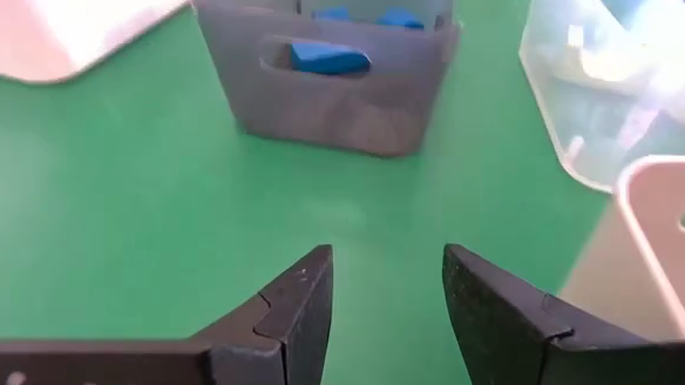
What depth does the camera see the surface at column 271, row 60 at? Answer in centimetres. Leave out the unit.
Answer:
19.8
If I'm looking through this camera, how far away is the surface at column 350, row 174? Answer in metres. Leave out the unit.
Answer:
0.228
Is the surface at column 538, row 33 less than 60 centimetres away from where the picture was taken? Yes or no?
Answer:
Yes.
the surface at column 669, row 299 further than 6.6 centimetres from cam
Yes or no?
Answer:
Yes.
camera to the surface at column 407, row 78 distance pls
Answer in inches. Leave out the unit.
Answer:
7.5
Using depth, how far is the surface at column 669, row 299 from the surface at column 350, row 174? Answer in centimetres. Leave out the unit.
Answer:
16.4
